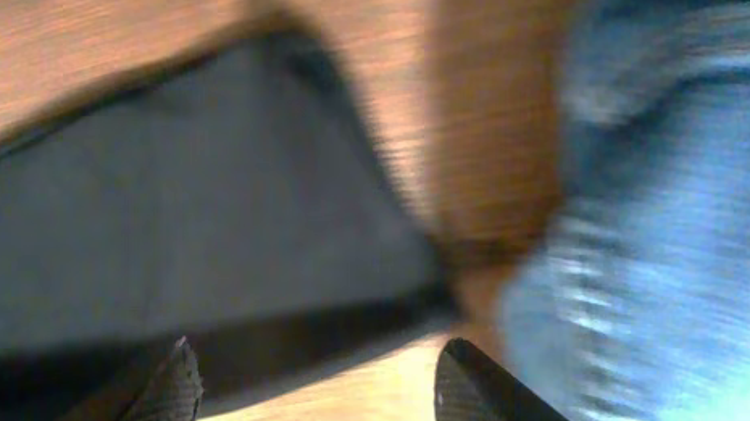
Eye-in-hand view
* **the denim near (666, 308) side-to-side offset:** Right by 8.2 cm.
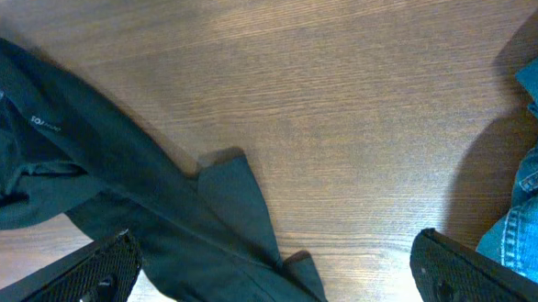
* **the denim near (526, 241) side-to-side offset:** Right by 21.4 cm.
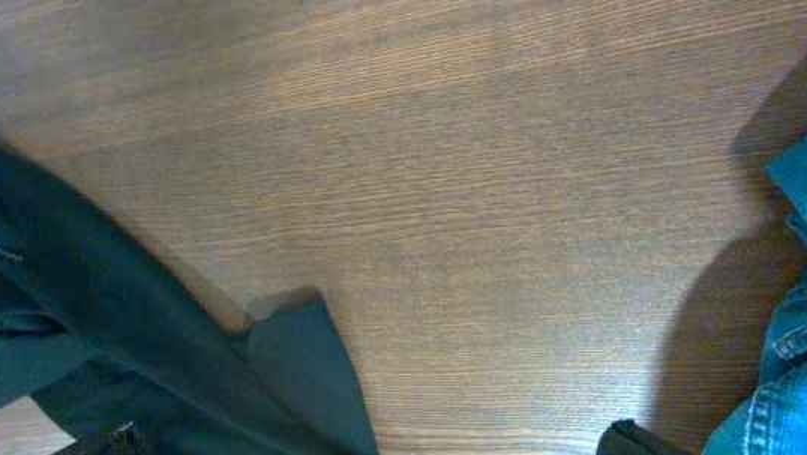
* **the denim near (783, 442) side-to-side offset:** Right by 21.4 cm.
